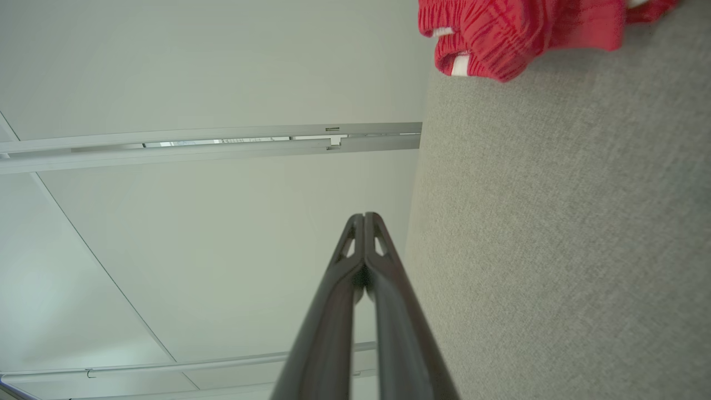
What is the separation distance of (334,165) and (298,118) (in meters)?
0.148

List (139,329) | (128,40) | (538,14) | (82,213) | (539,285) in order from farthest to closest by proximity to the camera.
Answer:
(139,329), (82,213), (128,40), (539,285), (538,14)

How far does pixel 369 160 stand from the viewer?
0.714 meters

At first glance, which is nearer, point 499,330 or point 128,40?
point 499,330

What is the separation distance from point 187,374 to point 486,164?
1.568 meters

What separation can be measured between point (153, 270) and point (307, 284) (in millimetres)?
491

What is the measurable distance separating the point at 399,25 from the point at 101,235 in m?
0.971

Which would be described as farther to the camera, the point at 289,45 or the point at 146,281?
the point at 146,281

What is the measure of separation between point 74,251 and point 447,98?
108.9 centimetres

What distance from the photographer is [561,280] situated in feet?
0.507

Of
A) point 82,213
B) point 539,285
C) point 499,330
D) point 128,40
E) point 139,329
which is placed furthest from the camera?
point 139,329

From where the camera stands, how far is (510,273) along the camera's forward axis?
0.197 meters

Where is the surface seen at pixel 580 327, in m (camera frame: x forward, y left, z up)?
(0.145, -0.124, -0.071)

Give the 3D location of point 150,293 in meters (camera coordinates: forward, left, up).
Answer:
(0.897, 0.691, -0.317)

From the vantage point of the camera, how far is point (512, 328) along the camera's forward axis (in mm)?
198

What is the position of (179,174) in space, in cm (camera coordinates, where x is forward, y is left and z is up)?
(68.4, 44.9, 6.4)

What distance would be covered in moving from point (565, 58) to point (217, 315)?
1172 mm

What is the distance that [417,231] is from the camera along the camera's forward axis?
1.302 ft

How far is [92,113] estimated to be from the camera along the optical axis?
58.7 cm

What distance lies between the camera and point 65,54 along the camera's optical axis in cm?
52.0

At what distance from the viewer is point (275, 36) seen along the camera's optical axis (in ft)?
1.789

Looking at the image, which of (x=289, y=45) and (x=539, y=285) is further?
(x=289, y=45)

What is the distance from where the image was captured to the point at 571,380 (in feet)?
0.497
